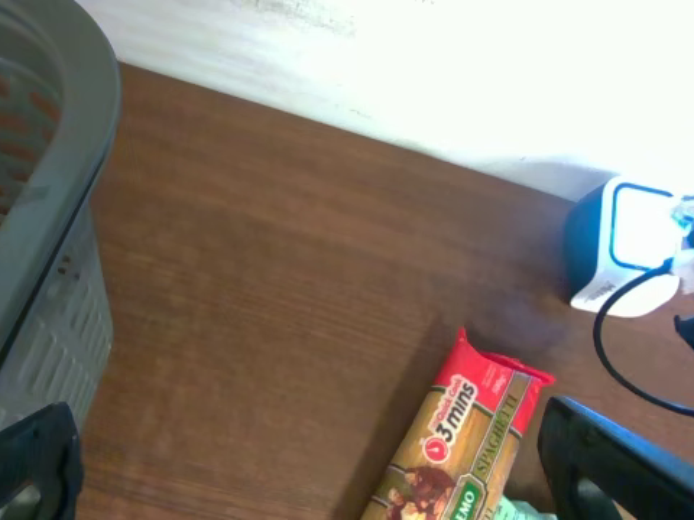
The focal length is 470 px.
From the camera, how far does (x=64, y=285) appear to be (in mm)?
224

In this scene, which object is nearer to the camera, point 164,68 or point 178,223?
point 178,223

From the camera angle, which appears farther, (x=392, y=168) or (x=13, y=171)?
(x=392, y=168)

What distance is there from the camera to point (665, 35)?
0.406 meters

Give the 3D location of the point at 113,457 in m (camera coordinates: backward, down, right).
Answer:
(-0.353, 0.155, -0.183)

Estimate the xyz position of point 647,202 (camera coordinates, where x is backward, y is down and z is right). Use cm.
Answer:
(-49.3, -5.8, 30.1)

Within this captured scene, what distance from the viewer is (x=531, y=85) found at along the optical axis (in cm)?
46.9

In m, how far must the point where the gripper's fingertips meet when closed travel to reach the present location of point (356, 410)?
0.337

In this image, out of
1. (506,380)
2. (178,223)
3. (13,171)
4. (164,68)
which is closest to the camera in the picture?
(13,171)

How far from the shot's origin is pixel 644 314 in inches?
21.32

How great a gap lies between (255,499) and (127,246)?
0.826ft

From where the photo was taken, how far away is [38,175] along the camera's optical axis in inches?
5.75

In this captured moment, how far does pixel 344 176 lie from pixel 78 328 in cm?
33.0

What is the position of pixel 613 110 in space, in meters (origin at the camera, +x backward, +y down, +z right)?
(-0.475, -0.146, 0.259)

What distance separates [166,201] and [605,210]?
438 millimetres

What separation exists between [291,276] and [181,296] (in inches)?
4.15

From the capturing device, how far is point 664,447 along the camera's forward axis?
476mm

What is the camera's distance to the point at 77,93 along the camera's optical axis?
0.163m

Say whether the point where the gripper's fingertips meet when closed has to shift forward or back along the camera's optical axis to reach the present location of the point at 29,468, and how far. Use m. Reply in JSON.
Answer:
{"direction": "back", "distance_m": 0.017}

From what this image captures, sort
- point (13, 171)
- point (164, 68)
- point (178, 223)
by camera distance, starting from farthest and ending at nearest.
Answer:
point (164, 68) → point (178, 223) → point (13, 171)

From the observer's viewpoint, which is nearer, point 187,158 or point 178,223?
point 178,223

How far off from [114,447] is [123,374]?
0.057m

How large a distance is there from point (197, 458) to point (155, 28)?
433 millimetres

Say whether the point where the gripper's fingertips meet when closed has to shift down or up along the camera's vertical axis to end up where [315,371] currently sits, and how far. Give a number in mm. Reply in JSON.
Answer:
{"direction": "down", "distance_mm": 67}

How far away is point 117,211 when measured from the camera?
0.443 metres

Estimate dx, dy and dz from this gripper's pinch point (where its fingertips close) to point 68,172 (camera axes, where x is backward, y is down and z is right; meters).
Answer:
(-0.054, -0.063, -0.084)

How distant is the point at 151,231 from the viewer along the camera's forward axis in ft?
1.449
